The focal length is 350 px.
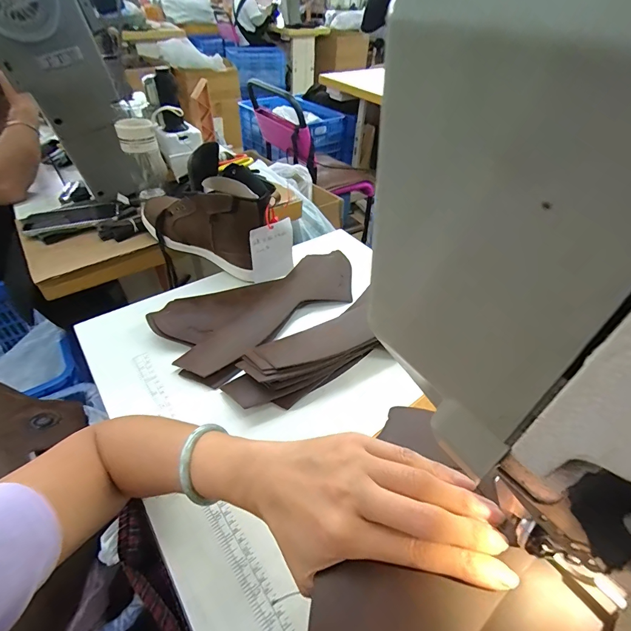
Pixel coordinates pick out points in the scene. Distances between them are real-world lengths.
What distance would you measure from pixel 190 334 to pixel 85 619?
1.123ft

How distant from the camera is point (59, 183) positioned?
32.52 inches

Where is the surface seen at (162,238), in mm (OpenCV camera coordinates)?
(-278, -140, 644)

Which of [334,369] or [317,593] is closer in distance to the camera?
[317,593]

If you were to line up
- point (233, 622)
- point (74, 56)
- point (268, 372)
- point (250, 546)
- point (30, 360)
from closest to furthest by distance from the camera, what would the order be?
1. point (233, 622)
2. point (250, 546)
3. point (268, 372)
4. point (74, 56)
5. point (30, 360)

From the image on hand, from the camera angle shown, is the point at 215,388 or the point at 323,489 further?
the point at 215,388

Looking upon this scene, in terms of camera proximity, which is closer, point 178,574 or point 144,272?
point 178,574

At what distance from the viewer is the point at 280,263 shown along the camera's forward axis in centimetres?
61.4

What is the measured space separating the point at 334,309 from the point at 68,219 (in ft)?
1.808

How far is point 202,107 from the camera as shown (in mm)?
816

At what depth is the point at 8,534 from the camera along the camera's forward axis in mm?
231

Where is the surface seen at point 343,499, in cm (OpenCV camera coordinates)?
(1.5, 9.8, 19.0)

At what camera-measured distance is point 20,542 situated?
234 millimetres

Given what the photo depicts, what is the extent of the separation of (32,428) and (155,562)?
277 millimetres

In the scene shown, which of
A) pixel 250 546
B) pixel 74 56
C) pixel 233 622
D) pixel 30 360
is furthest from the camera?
pixel 30 360

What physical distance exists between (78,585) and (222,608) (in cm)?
23.8

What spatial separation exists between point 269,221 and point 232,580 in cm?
45.7

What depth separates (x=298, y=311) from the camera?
565mm

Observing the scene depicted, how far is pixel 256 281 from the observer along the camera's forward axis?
0.611m

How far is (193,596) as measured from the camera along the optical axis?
32.0 cm

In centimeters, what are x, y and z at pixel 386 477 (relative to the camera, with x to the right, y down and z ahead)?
(3.9, 8.8, 19.3)

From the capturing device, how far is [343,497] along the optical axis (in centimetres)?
19.0
